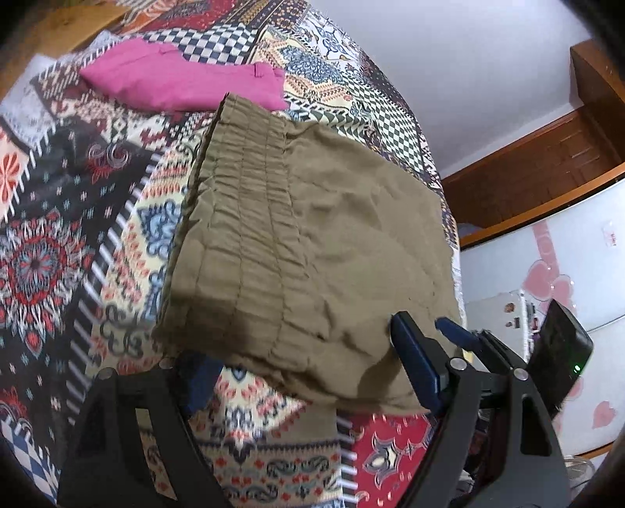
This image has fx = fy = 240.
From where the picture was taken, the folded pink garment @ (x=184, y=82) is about 185 millimetres away.
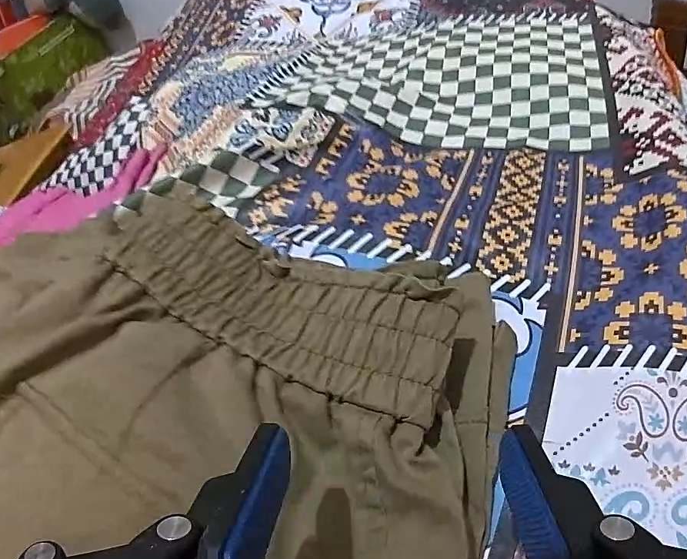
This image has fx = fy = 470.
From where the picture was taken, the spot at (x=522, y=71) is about 334 millimetres away.
